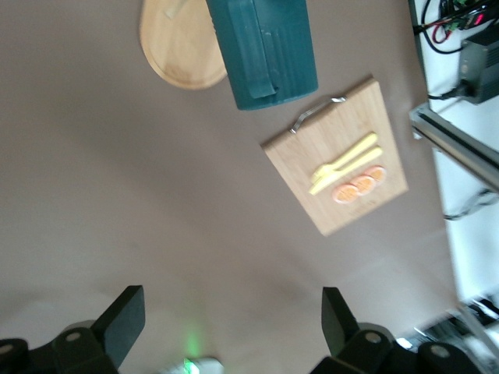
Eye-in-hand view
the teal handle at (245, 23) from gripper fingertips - 18.1cm
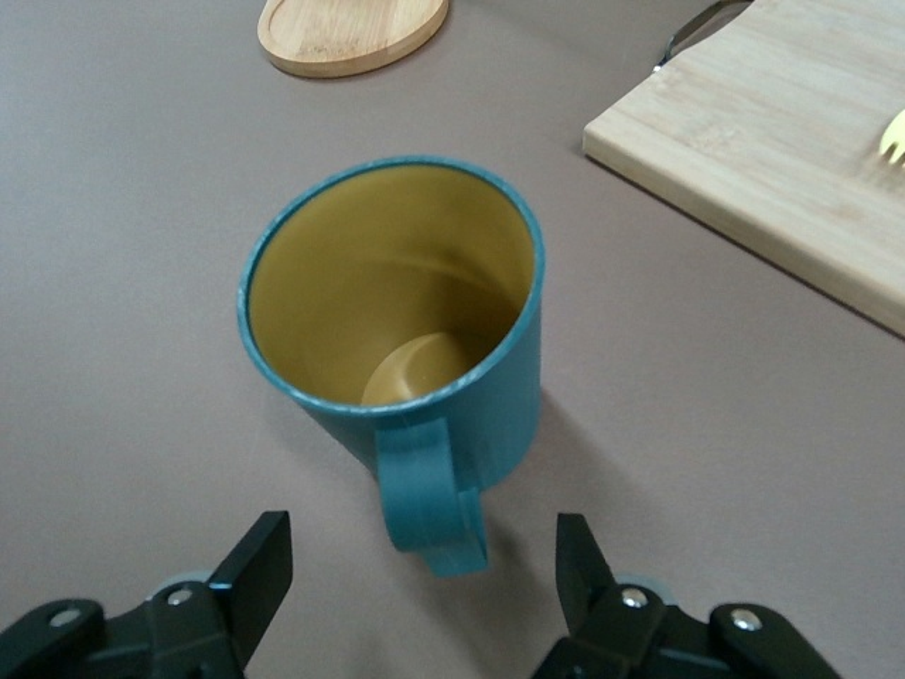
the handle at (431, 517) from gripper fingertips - 4.3cm
